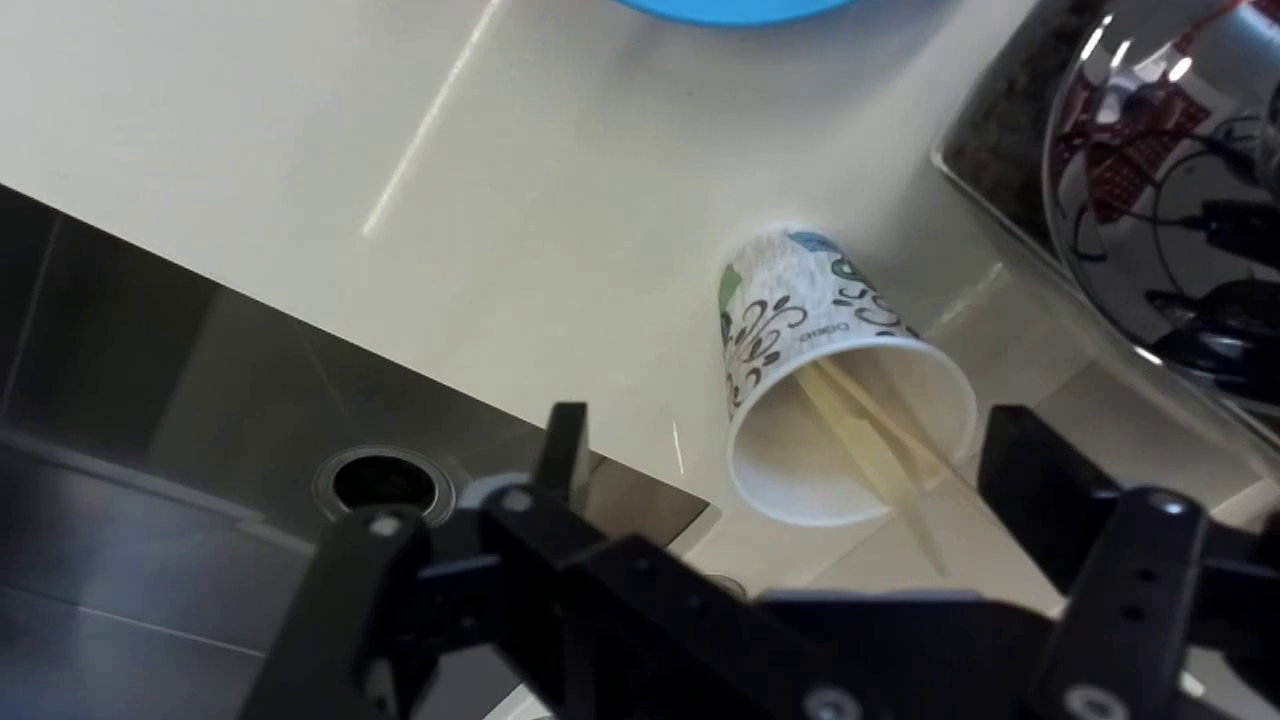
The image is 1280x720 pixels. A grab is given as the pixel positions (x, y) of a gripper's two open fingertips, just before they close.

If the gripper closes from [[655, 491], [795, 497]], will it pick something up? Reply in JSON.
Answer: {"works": false, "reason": "slips"}

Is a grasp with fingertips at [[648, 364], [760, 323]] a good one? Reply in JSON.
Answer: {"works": false, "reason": "finger_hits_object"}

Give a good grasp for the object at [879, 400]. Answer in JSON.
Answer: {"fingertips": [[706, 344], [952, 335]]}

